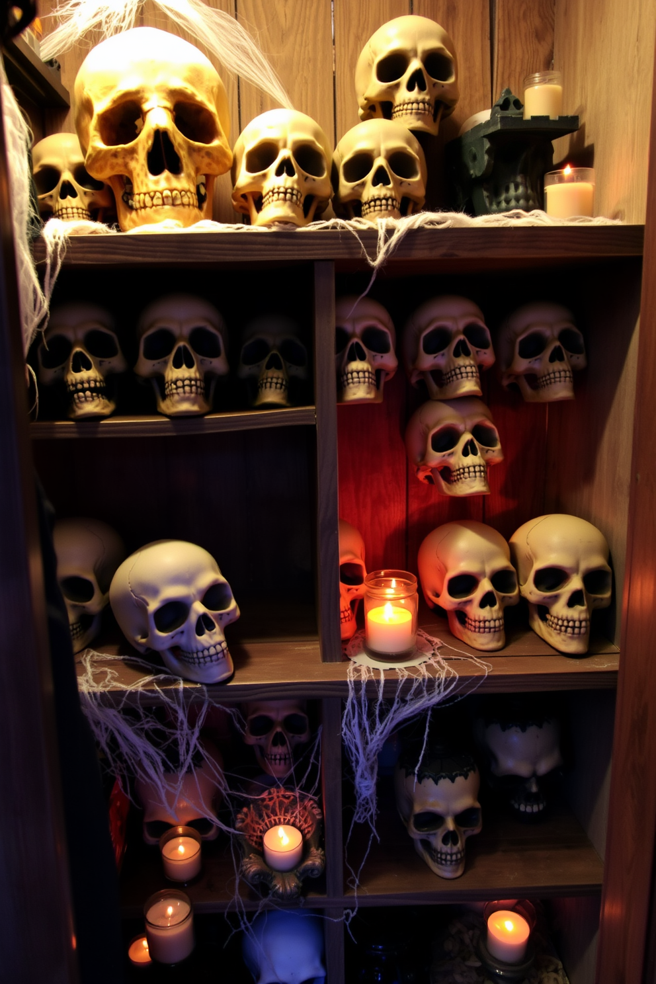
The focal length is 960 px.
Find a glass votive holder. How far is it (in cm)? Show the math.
Location: (391, 612)
Endpoints: (391, 571), (391, 655)
Size in the image = 655 − 571 = 84 px
True size ≈ 9.7 cm
Depth = focal length × true size ÷ size in the image = 960 × 9.7 ÷ 84 = 110.9 cm
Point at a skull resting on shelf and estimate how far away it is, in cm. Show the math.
Location: (86, 573)
Endpoints: (84, 649), (86, 520)
Size in the image = √((86 − 84)² + (649 − 520)²) = 129 px
True size ≈ 15.2 cm
Depth = focal length × true size ÷ size in the image = 960 × 15.2 ÷ 129 = 113.1 cm
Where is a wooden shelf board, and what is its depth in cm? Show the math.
Location: (173, 424)
Endpoints: (30, 432), (315, 416)
Size in the image = √((315 − 30)² + (432 − 416)²) = 285 px
True size ≈ 31.3 cm
Depth = focal length × true size ÷ size in the image = 960 × 31.3 ÷ 285 = 105.4 cm
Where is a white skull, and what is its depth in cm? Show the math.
Location: (153, 126)
Endpoints: (131, 30), (178, 225)
Size in the image = √((178 − 131)² + (225 − 30)²) = 201 px
True size ≈ 22.0 cm
Depth = focal length × true size ÷ size in the image = 960 × 22.0 ÷ 201 = 105.1 cm
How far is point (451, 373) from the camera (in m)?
1.121
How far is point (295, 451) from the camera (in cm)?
128.6
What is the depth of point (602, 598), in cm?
111.4
